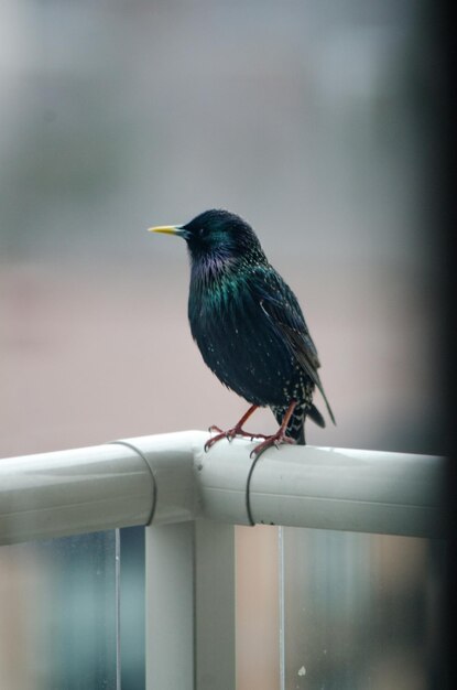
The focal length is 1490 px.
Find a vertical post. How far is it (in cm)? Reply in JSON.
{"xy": [189, 606], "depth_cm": 102.7}
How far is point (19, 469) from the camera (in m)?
0.968
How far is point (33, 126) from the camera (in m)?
1.051
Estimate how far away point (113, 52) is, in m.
1.058
